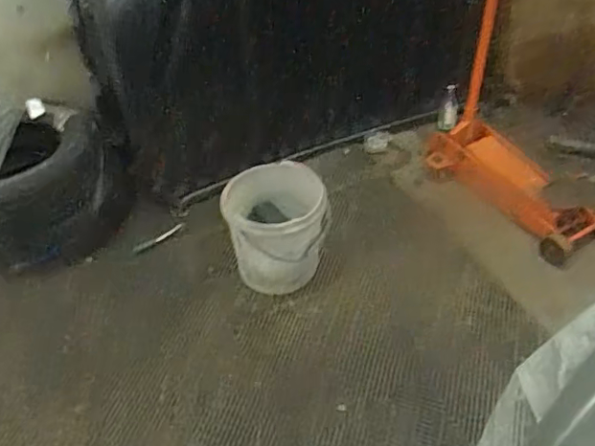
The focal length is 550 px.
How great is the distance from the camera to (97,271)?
183.5 cm

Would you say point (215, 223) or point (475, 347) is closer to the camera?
point (475, 347)

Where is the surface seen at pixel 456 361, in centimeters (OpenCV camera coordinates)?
(46.1, 40.2, 161.2)

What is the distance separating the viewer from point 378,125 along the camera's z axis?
222.9 centimetres

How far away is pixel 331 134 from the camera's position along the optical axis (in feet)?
7.12

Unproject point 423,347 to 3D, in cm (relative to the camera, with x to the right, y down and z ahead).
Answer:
(37.5, 37.2, 164.5)

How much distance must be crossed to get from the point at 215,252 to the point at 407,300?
0.64 metres

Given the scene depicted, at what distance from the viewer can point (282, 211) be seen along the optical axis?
1713 millimetres

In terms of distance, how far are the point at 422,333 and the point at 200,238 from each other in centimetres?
77.6

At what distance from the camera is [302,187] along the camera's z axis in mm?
1677

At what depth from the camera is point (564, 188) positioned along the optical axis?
2010 millimetres

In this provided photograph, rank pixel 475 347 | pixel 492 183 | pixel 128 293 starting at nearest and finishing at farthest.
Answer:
pixel 475 347
pixel 128 293
pixel 492 183

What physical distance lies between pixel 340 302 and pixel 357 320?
7.5 centimetres

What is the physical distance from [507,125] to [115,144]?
1.53 m

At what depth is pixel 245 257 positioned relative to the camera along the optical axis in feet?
5.21

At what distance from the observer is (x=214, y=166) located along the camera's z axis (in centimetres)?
211.3

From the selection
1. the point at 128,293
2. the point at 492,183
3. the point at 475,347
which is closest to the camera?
the point at 475,347

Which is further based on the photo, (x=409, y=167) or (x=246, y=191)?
(x=409, y=167)

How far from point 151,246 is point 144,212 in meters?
0.16

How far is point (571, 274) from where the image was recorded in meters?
2.13

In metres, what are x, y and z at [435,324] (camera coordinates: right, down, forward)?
(0.415, 0.307, 1.668)

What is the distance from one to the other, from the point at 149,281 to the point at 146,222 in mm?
245
